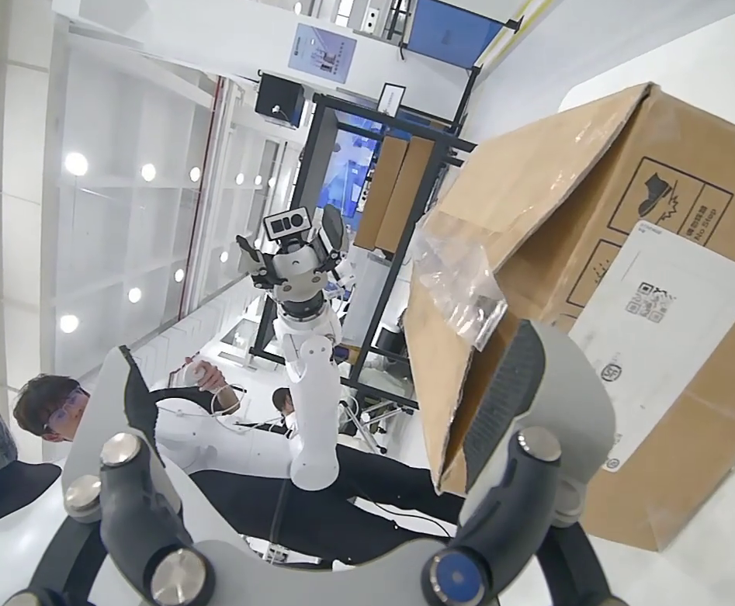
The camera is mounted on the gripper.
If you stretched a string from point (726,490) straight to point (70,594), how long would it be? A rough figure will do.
approx. 33 cm
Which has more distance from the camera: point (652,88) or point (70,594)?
point (652,88)
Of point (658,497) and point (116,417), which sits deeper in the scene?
point (658,497)
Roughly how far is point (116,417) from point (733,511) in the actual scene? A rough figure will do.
approx. 32 cm
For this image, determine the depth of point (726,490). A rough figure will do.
approx. 23 cm
